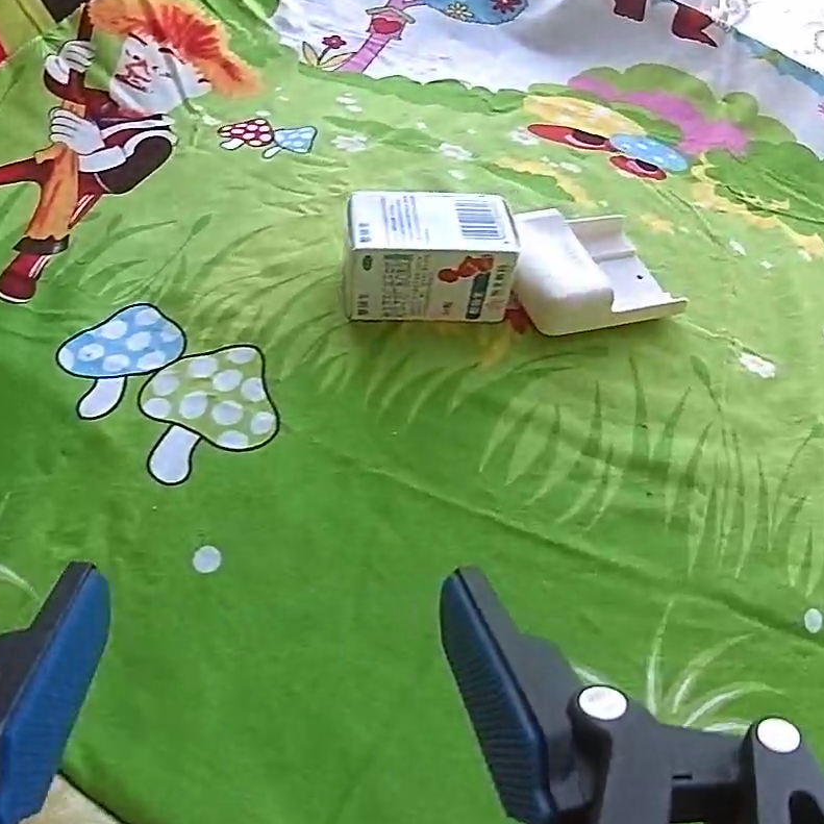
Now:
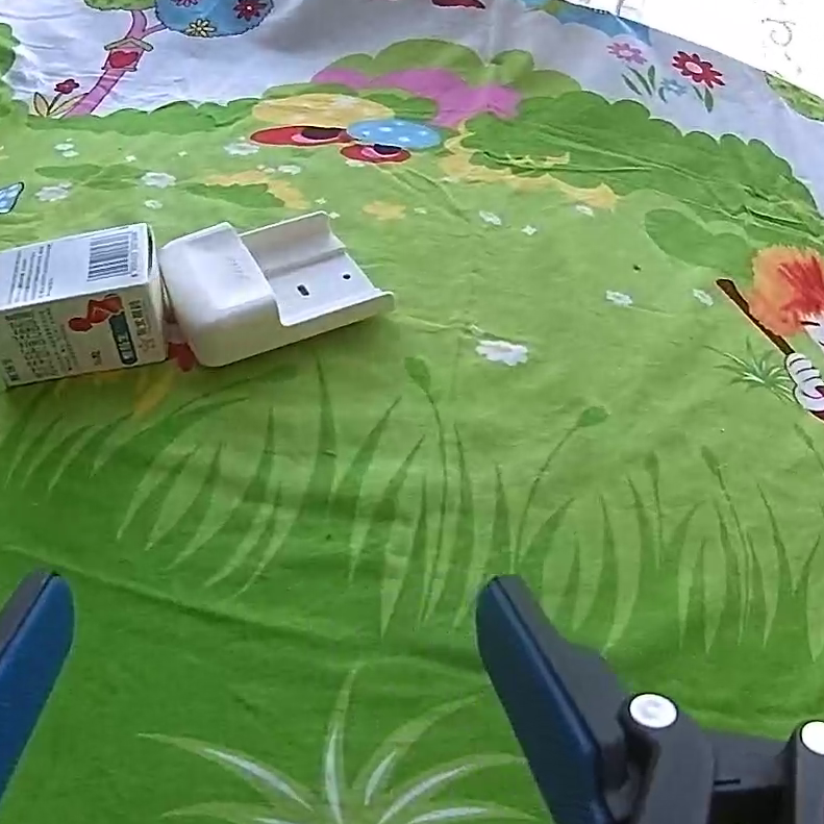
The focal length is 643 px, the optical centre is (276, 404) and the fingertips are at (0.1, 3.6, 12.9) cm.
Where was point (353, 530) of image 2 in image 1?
[666, 491]
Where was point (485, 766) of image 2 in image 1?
[750, 690]
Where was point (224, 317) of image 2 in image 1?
[572, 294]
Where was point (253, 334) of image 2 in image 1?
[590, 314]
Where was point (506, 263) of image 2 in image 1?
[753, 290]
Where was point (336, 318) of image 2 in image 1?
[647, 312]
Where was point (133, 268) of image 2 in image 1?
[504, 235]
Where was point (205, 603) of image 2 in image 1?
[558, 537]
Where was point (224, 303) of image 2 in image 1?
[567, 281]
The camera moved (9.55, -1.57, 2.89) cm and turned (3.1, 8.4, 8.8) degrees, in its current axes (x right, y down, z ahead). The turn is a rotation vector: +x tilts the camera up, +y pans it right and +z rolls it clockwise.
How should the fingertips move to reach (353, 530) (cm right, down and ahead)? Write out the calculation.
In image 1: (666, 491)
Lens distortion: too large to triangulate
Depth by eye ~ 19.8 cm
Right of the camera = (x - centre x) * depth / focal length = (353 - 276) * 19.8 / 643 = 2.4 cm
Down from the camera = (y - centre y) * depth / focal length = (530 - 404) * 19.8 / 643 = 3.9 cm
Offset = (right, down, depth) - fingertips = (2.4, 3.9, 19.8) - (0.1, 3.6, 12.9) = (2.3, 0.3, 6.9) cm
If I closed now, would that point be between the fingertips? no
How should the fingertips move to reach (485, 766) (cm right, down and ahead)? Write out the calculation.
In image 1: (750, 690)
Lens distortion: too large to triangulate
Depth by eye ~ 15.0 cm
Right of the camera ~ 5.8 cm
Down from the camera ~ 10.0 cm
Offset = (right, down, depth) - fingertips = (5.8, 10.0, 15.0) - (0.1, 3.6, 12.9) = (5.7, 6.4, 2.1) cm
If I closed now, would that point be between the fingertips? no
